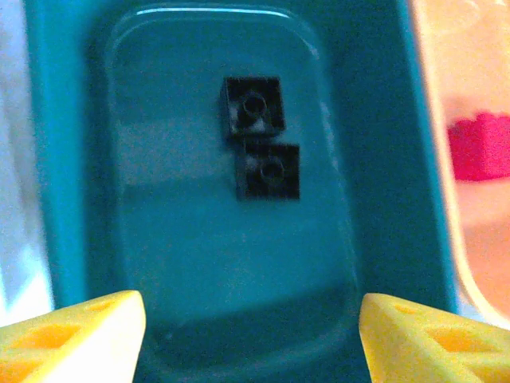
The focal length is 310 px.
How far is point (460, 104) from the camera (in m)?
0.23
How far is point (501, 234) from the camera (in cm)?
23.1
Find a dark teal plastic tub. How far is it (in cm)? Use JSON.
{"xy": [252, 286], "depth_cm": 18.5}
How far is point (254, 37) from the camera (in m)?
0.20
